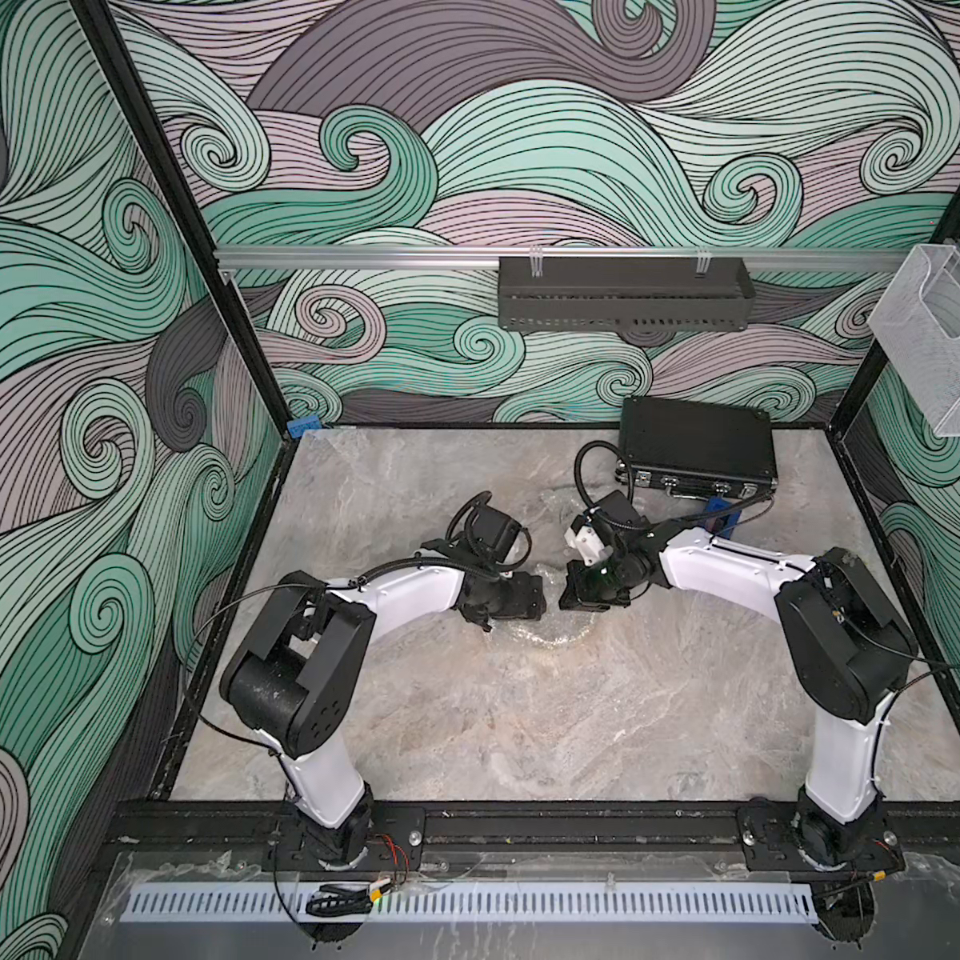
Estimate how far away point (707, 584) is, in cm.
63.9
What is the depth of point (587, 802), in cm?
78.3
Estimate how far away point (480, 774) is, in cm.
80.6
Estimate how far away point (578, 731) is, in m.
0.843
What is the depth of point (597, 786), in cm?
79.5
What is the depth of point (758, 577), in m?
0.566
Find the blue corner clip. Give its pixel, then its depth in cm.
(297, 427), 124.5 cm
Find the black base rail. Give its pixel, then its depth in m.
(266, 822), 0.760 m
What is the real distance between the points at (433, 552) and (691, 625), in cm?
48.5
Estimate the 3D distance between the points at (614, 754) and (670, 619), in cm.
23.3
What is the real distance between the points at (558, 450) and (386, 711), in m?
0.587
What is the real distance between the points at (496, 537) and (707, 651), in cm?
40.8
